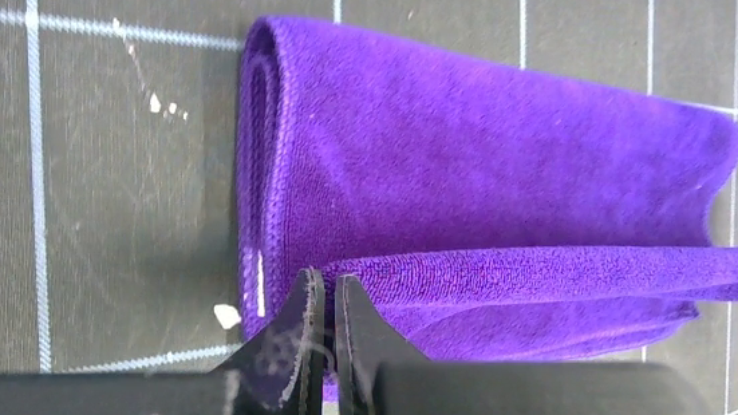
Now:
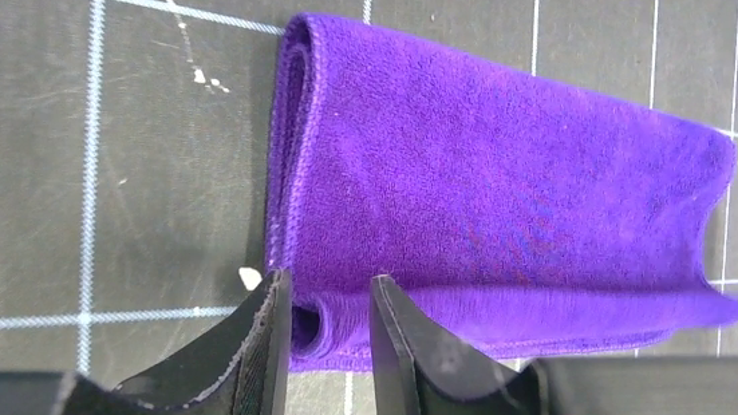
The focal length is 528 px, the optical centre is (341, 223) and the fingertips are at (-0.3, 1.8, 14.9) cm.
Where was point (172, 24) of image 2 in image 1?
[119, 49]
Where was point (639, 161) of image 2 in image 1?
[639, 152]
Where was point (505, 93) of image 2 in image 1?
[490, 90]
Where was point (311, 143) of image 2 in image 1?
[287, 151]
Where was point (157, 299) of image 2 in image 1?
[127, 349]
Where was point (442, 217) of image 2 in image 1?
[429, 228]
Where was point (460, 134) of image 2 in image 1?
[444, 137]
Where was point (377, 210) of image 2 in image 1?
[362, 225]
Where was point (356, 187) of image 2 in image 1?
[341, 199]
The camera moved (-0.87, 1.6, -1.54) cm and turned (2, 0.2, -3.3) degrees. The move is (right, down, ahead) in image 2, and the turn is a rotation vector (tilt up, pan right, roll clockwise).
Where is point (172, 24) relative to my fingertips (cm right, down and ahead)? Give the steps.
In image 1: (119, 49)
Lens distortion: small
With the camera's turn undone = (119, 49) rotated by (-2, -0.2, 3.3) degrees = (129, 57)
Shift in x = 129 - 172 = -43 px
Pixels from centre = 129 - 341 = -212 px
Depth = (focal length * move right - pixels from centre * move ahead) / shift = (528 * (-0.87) - (-212) * (-1.54)) / (-43) = (-459.36 - 326.48) / (-43) = -785.84 / (-43) = 18.3 cm
Right of the camera = (x - centre x) * depth / focal length = (172 - 341) * 18.3 / 528 = -5.9 cm
Down from the camera = (y - centre y) * depth / focal length = (24 - 223) * 18.3 / 528 = -6.9 cm
Offset = (right, down, depth) - fingertips = (-5.9, -6.9, 18.3) - (-0.3, 1.8, 14.9) = (-5.6, -8.7, 3.4) cm
If I closed now, would that point be between the fingertips? no
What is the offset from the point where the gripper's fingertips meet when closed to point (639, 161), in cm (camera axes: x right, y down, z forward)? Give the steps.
In image 1: (639, 152)
Lens distortion: small
With the camera's turn undone = (639, 152) rotated by (-2, -0.2, 3.3) degrees = (639, 188)
Shift in y = 188 - 161 = 27 px
Pixels from centre = 188 - 223 = -35 px
Depth = (focal length * move down - pixels from centre * move ahead) / shift = (528 * 1.6 - (-35) * (-1.54)) / 27 = (844.8 - 53.9) / 27 = 790.9 / 27 = 29.3 cm
Right of the camera: about 16.7 cm
Down from the camera: about -3.5 cm
Offset = (right, down, depth) - fingertips = (16.7, -3.5, 29.3) - (-0.3, 1.8, 14.9) = (17.0, -5.3, 14.4) cm
If I closed now, would that point be between the fingertips? no
